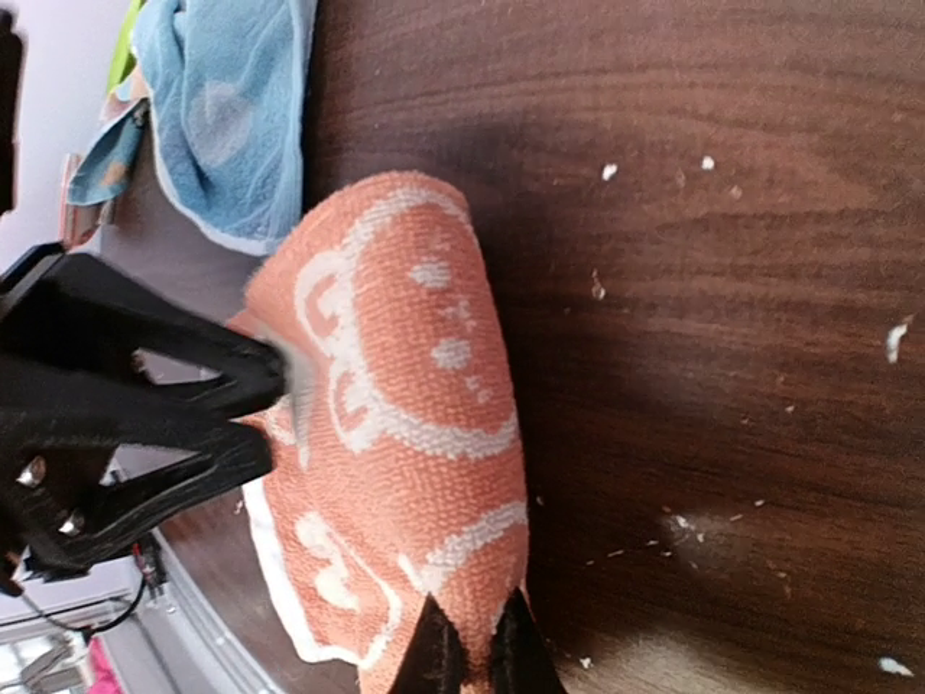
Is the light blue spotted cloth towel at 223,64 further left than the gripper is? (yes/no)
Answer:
yes
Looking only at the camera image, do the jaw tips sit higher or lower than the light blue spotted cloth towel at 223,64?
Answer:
Lower.
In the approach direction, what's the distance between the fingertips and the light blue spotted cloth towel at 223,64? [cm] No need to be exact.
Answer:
About 16 centimetres.
